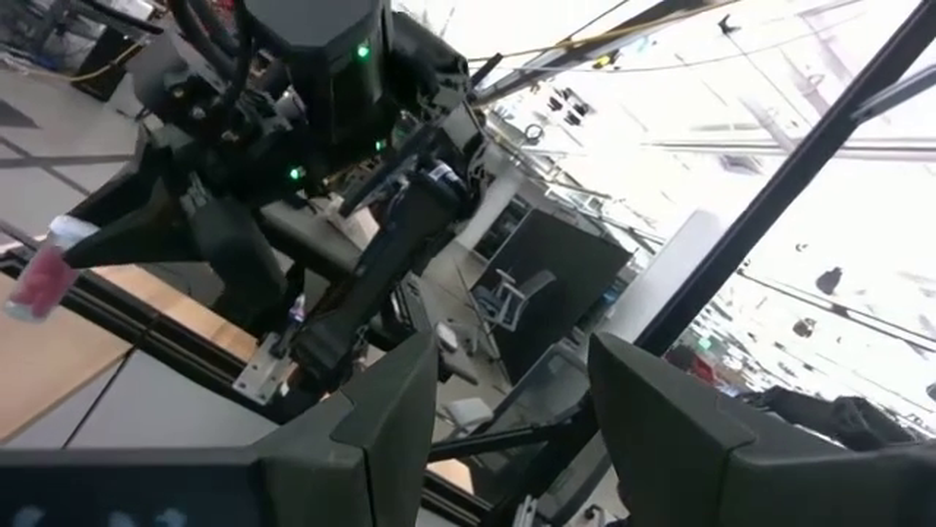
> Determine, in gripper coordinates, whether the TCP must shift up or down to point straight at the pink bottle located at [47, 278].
down
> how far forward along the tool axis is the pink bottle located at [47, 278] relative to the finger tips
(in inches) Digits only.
6.0
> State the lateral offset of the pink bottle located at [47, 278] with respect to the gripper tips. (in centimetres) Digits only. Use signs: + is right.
-25.5
